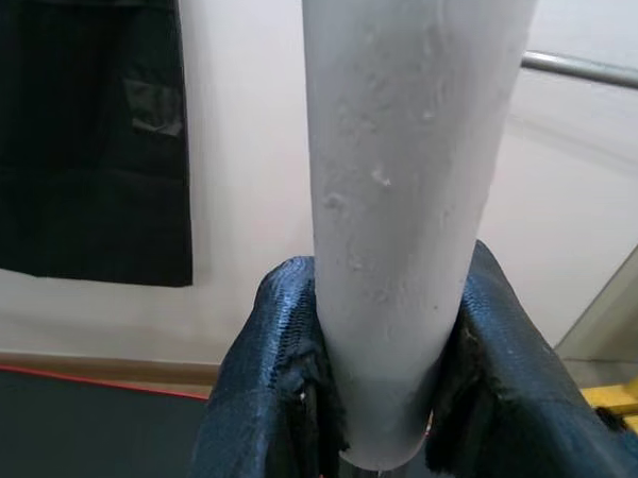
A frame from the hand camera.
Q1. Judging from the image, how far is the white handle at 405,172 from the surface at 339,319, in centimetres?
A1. 2.3

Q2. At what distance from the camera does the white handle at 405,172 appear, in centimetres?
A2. 5.9

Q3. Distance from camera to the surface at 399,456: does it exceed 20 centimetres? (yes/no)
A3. No

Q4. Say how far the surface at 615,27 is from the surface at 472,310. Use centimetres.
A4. 55.9

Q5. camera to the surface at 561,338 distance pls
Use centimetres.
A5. 84.0

